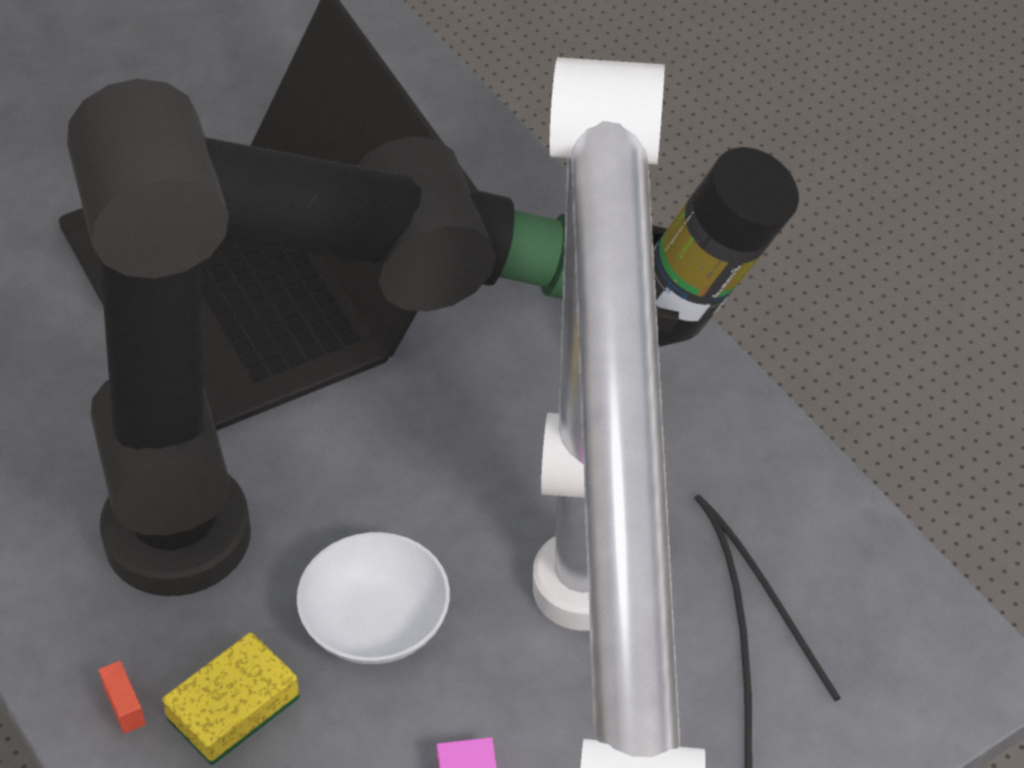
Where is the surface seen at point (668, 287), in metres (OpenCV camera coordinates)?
(0.132, -0.081, 1.786)

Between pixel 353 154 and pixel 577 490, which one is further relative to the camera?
pixel 353 154

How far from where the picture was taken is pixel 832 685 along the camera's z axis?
1791 mm

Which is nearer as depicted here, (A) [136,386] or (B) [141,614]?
(A) [136,386]

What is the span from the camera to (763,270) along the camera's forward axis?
2.94 m

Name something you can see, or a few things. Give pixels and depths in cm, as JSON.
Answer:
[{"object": "block", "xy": [122, 697], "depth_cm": 175.6}, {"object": "sponge", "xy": [231, 698], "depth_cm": 175.0}]

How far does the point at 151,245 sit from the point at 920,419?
1482 mm

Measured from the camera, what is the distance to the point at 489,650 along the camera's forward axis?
1.82 metres

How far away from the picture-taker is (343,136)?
2.06 m

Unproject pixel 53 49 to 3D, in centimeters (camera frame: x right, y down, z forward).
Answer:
(-49.8, -36.4, 230.1)

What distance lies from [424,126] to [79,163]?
499mm

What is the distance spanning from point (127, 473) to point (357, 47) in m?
0.54

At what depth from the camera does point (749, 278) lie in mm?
2928

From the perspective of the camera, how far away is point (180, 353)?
1.66 m

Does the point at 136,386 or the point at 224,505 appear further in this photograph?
the point at 224,505

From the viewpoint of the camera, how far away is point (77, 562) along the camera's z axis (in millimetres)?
1876

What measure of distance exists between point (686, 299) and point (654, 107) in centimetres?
40.5

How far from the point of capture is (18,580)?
186.4 cm
